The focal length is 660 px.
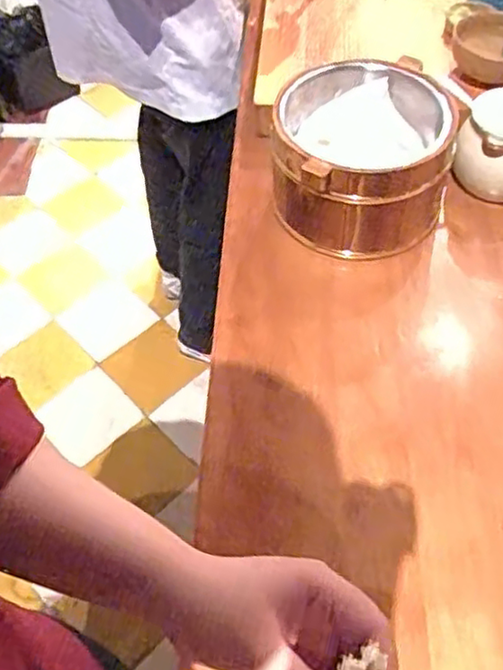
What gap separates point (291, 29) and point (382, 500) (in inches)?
27.54

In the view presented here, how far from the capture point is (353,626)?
0.329 meters

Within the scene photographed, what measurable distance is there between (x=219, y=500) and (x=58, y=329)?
1.191m

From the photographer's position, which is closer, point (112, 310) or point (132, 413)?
point (132, 413)

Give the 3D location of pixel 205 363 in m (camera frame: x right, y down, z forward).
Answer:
(-0.113, 0.070, 1.652)

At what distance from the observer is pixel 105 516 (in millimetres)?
384

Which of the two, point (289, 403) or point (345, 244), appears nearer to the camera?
point (289, 403)

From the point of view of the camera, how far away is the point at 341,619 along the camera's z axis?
0.331 metres

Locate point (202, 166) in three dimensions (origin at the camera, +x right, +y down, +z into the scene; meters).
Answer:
(-0.090, -0.307, 1.197)

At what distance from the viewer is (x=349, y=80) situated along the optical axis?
74.9 cm

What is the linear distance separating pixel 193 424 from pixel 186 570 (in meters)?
1.233

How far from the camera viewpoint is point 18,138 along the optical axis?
2.218m

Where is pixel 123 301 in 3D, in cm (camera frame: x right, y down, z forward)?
(-34.3, -9.1, 179.3)

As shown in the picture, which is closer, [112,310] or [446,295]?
[446,295]

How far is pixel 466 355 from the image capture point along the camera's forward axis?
2.145ft

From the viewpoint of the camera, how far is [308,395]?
2.085 feet

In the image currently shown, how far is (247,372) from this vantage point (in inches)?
25.92

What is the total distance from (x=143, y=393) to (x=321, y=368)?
1091mm

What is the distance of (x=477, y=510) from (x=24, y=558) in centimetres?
36.4

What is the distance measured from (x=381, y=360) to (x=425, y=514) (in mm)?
162

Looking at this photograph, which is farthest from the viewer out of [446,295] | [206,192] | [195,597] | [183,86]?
[206,192]

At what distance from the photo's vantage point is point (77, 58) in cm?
114.4

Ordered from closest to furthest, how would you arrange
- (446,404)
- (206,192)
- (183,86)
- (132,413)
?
1. (446,404)
2. (183,86)
3. (206,192)
4. (132,413)
